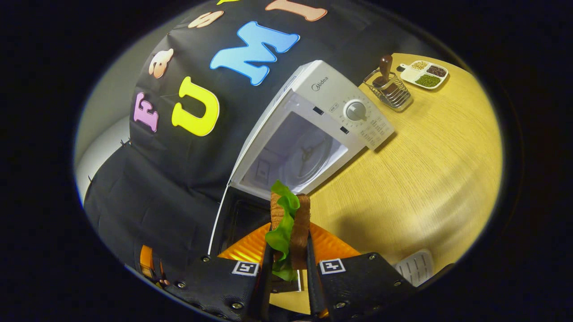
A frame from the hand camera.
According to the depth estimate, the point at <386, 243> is 17.4 centimetres from the camera.
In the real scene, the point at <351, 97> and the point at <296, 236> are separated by 25.0 centimetres, point to point.
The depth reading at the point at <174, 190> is 97.7 centimetres.
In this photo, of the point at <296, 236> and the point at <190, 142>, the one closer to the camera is the point at <296, 236>.
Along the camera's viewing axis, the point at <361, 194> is 28.8 centimetres out.
